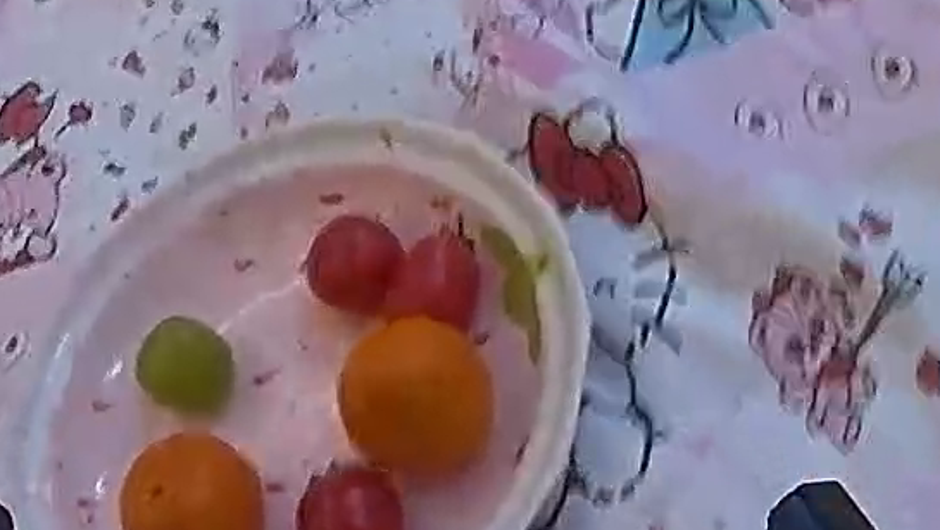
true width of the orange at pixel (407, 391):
1.7 inches
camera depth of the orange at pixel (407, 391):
11.2 inches
